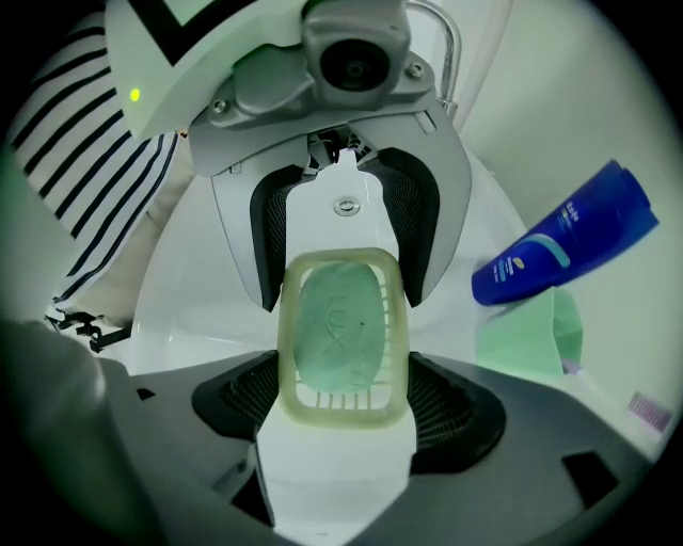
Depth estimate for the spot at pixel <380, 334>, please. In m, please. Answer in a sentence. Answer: The camera depth at the spot at pixel <380, 334> is 0.079 m.
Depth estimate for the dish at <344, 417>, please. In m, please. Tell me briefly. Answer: The camera depth at the dish at <344, 417> is 0.071 m.
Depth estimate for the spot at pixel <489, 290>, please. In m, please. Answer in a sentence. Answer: The camera depth at the spot at pixel <489, 290> is 0.133 m.
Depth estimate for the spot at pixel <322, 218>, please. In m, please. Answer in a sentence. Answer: The camera depth at the spot at pixel <322, 218> is 0.359 m.
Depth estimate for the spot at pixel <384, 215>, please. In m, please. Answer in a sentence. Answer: The camera depth at the spot at pixel <384, 215> is 0.334 m.
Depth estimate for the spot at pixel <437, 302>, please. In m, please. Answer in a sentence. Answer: The camera depth at the spot at pixel <437, 302> is 0.158 m.
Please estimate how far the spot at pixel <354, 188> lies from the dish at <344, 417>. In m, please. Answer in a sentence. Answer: Measured in 3D, the distance from the spot at pixel <354, 188> to the dish at <344, 417> is 0.449 m.
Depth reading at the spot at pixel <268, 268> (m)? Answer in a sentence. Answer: The camera sees the spot at pixel <268, 268> at a depth of 0.087 m.
